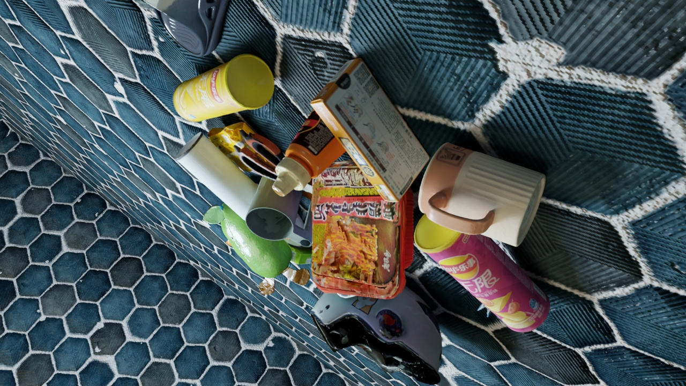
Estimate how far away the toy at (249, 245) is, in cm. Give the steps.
Edge pixels: (203, 219), (310, 275)
Physical size parallel to the image plane ≈ 25.8 cm
Apparent size = √((310 - 203)² + (275 - 219)²) = 121 px
Focal length ≈ 490 px
Distance = focal length · physical size / apparent size = 490 · 25.8 / 121 = 104.5 cm
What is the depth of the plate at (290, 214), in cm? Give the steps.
Edge pixels: (270, 179), (270, 239)
Physical size parallel to the image plane ≈ 12.9 cm
Apparent size = 239 - 179 = 60 px
Distance = focal length · physical size / apparent size = 490 · 12.9 / 60 = 105.3 cm
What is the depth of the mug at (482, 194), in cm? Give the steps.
Edge pixels: (423, 175), (536, 213)
Physical size parallel to the image plane ≈ 12.2 cm
Apparent size = √((536 - 423)² + (213 - 175)²) = 119 px
Distance = focal length · physical size / apparent size = 490 · 12.2 / 119 = 50.2 cm
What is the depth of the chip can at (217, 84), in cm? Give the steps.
Edge pixels: (179, 115), (271, 70)
Physical size parallel to the image plane ≈ 15.0 cm
Apparent size = √((271 - 179)² + (115 - 70)²) = 102 px
Distance = focal length · physical size / apparent size = 490 · 15.0 / 102 = 72.1 cm
